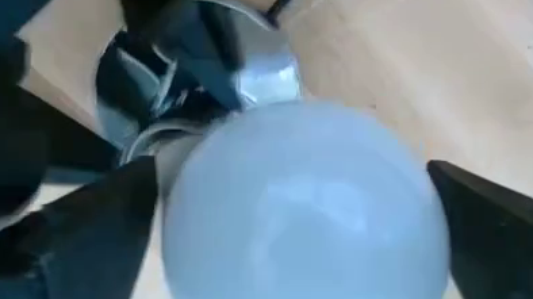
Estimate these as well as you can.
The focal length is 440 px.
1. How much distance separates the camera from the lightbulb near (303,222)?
83 mm
